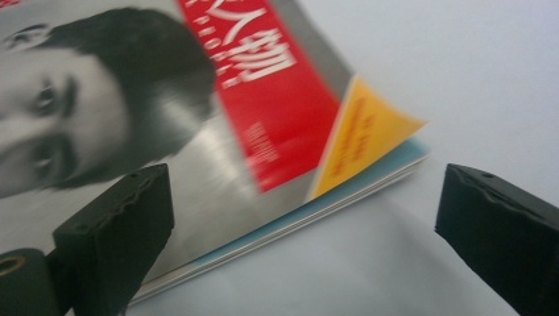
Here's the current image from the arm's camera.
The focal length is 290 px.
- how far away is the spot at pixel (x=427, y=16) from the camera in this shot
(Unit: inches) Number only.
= 6.6
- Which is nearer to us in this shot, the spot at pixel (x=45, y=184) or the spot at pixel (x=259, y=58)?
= spot at pixel (x=45, y=184)
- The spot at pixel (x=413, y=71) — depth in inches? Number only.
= 5.8
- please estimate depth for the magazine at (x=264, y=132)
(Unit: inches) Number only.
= 4.9
